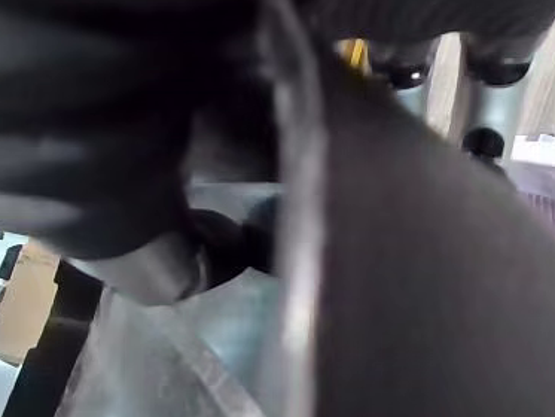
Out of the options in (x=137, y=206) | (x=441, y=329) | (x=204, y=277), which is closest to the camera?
(x=441, y=329)

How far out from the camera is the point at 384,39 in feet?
0.306

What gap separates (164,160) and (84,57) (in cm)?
2.0

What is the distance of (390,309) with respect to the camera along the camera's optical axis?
0.059m

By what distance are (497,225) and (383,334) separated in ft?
0.106

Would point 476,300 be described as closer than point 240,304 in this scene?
Yes

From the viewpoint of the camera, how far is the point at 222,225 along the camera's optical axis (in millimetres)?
108

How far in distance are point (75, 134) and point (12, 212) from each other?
0.019 metres

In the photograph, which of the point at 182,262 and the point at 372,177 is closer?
the point at 372,177

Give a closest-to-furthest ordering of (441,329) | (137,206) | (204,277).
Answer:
(441,329) < (137,206) < (204,277)

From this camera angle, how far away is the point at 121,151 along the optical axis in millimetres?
70

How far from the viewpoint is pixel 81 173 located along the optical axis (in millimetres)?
70

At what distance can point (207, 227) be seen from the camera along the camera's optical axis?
0.103 metres

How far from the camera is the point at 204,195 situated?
111 millimetres

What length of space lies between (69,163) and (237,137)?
0.092 feet

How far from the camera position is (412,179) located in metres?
0.074

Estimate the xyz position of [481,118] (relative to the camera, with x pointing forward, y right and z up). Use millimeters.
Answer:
(125, 55, 24)

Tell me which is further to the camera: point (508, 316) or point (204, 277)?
point (204, 277)

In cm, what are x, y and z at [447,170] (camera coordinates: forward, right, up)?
(7.9, 2.9, 0.6)

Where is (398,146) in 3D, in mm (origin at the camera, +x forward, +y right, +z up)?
(77, 20, 10)

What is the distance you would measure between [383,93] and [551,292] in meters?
0.045

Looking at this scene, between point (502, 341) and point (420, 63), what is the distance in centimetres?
7.4

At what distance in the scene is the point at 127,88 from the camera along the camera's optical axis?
6.4 cm
